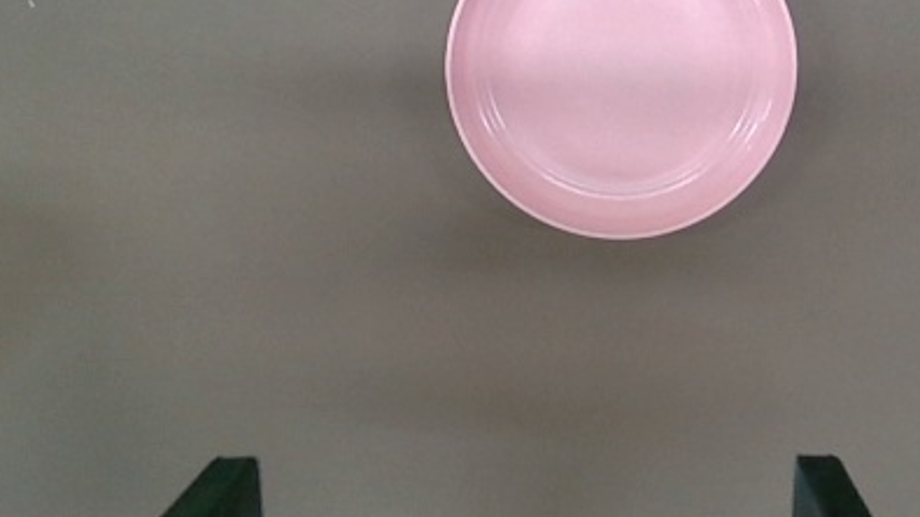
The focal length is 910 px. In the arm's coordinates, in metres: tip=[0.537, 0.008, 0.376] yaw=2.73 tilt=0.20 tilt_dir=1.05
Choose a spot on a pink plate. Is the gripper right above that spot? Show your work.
Pink plate: pixel (623, 50)
Going straight down, the gripper lands at: (582, 55)
Error right in the image ≈ 0.024 m
Error up in the image ≈ 0.003 m
Image right, in the arm's axes = (cos(yaw), sin(yaw)) = (cos(2.73), sin(2.73)) = (-0.916, 0.400)
Image up, in the arm's axes = (-sin(yaw), cos(yaw)) = (-0.400, -0.916)
Move = error right · image right + error up · image up = 0.024 · (-0.916, 0.400) + 0.003 · (-0.400, -0.916) = (-0.023, 0.007) m
Goal = tip + move = (0.537, 0.008) + (-0.023, 0.007) = (0.514, 0.015) m
Length of the move = √((-0.023)² + 0.007²) = 0.024 m
Lined up (within 0.02 m)? 0.024 ≥ 0.02, so no
